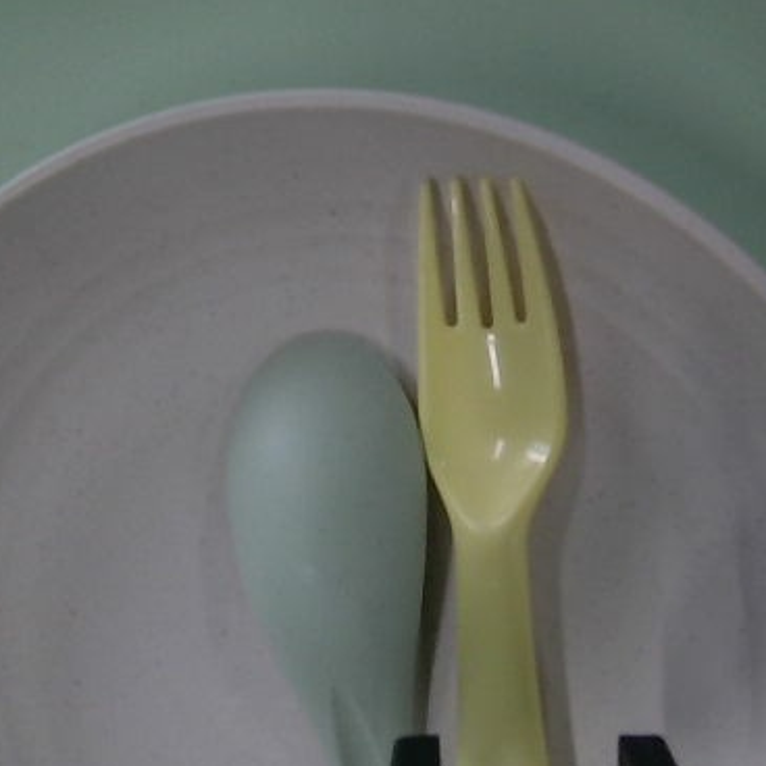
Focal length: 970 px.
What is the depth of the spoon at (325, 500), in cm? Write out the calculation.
Physical size ≈ 7.2 cm
Opposite edges: (325, 334), (325, 746)
Size in pixels = 746 − 334 = 412 px
Distance from the camera = focal length × physical size / size in pixels = 970 × 7.2 / 412 = 17.0 cm
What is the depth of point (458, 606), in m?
0.166
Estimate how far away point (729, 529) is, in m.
0.163
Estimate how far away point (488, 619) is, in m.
0.164
